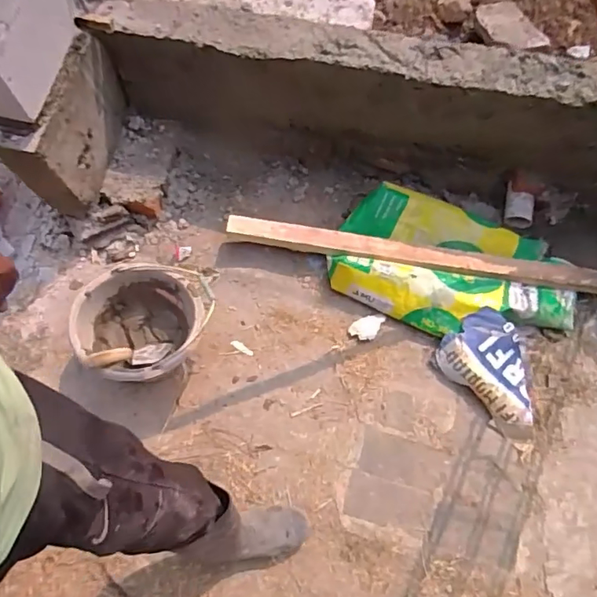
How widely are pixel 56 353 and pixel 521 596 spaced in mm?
1206

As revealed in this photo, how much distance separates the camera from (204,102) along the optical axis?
1.352m

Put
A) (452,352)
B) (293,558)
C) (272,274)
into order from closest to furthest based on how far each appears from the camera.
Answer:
(293,558)
(452,352)
(272,274)

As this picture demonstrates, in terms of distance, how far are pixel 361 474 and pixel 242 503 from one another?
283 mm

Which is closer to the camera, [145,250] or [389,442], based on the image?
[389,442]

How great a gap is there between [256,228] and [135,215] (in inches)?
13.11

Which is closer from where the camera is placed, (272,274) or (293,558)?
(293,558)

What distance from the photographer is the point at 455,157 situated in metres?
1.460

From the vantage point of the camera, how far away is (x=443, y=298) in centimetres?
132.3

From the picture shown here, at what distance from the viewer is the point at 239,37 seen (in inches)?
48.23

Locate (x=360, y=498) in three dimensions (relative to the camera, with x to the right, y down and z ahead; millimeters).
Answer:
(142, 460, 1204)

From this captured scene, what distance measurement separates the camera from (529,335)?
4.518ft

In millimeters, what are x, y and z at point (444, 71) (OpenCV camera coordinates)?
(338, -528, 1216)

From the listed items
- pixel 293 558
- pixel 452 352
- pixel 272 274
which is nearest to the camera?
pixel 293 558

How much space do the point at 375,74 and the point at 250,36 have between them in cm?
30.7

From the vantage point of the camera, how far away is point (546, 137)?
1306mm

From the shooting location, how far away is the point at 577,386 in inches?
52.92

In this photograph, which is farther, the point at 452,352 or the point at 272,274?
the point at 272,274

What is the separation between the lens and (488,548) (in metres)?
1.166

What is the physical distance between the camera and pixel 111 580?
114.3 centimetres

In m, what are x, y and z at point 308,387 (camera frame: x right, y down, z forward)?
(0.025, 0.223, 1.307)

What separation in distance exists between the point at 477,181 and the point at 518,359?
0.547 metres

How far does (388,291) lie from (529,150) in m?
0.525
